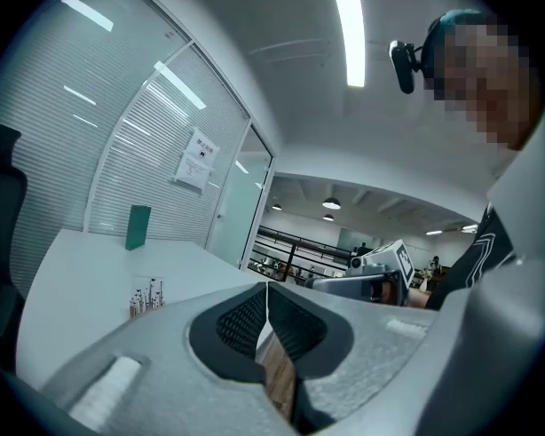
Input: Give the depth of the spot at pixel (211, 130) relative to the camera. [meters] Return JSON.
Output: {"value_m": 1.122}
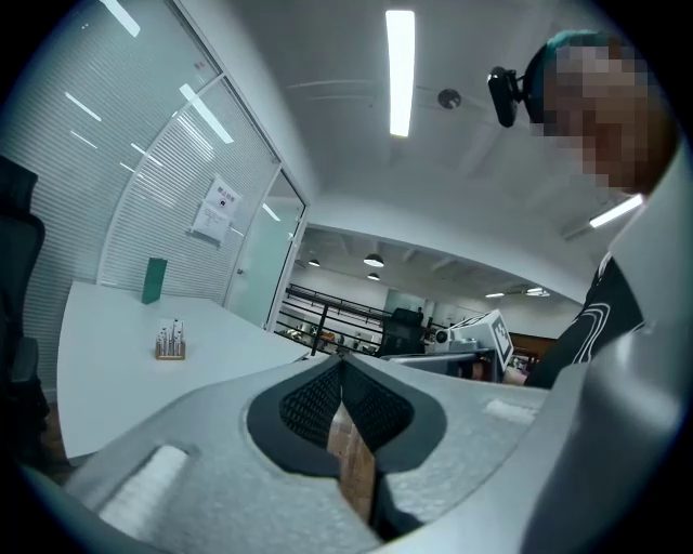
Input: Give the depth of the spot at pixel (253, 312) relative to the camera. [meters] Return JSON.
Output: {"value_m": 1.968}
